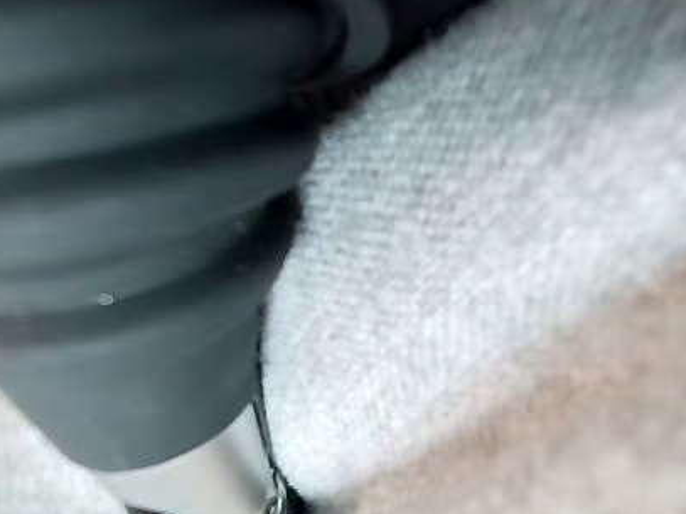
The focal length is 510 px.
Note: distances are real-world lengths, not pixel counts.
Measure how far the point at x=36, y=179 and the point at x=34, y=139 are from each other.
roughly 0.7 inches

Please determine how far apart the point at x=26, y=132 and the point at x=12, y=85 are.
roughly 0.3 inches

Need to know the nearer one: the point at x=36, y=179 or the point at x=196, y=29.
the point at x=196, y=29

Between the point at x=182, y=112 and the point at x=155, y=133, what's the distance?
roughly 0.2 inches

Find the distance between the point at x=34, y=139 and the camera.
roughly 3.4 inches

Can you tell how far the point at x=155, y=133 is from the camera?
roughly 3.4 inches

